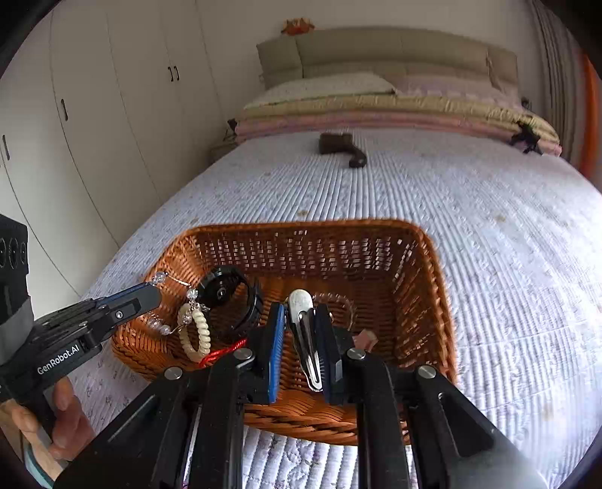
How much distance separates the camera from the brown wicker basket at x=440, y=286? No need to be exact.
14 cm

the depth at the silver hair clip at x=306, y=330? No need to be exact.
11 cm

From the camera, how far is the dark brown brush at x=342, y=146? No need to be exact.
60 cm

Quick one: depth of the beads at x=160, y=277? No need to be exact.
22 cm

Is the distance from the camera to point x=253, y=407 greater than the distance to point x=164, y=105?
nope

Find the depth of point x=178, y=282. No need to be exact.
25 cm

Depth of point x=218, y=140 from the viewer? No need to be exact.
165 cm

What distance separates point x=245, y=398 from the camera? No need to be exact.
6 cm

